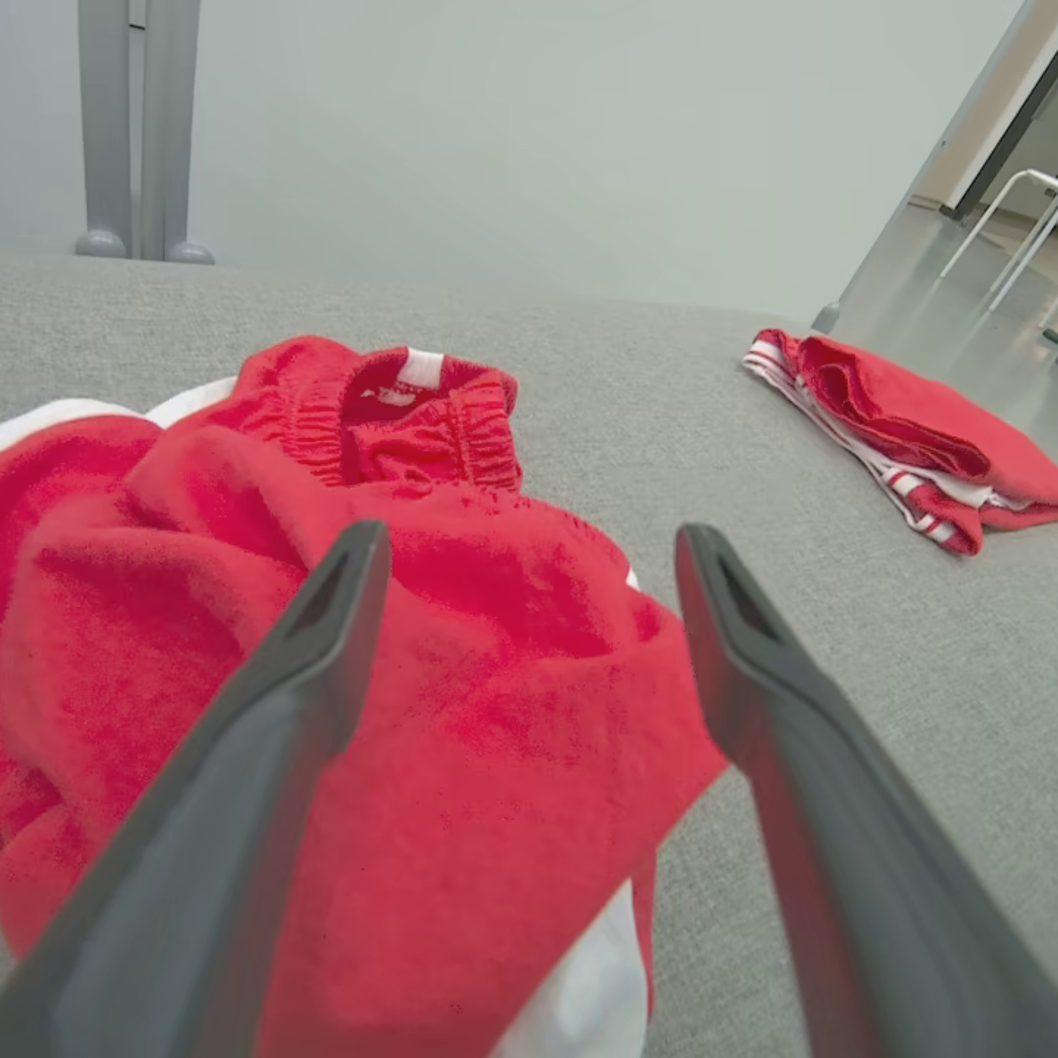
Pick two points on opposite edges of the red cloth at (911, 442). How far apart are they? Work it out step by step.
Real span ≈ 20.0 cm
Edge pixels: (757, 340), (1033, 524)
Span in the image = √((1033 − 757)² + (524 − 340)²) = 332 px
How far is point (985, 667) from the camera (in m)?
0.310
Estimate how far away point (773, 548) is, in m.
0.315
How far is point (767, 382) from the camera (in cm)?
46.4
